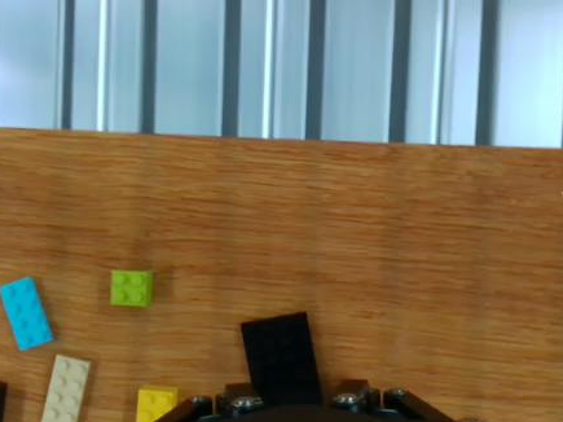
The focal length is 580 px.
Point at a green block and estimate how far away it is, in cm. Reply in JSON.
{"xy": [130, 282], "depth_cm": 27.2}
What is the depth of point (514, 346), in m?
0.275
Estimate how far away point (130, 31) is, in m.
0.282
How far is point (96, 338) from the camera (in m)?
0.284
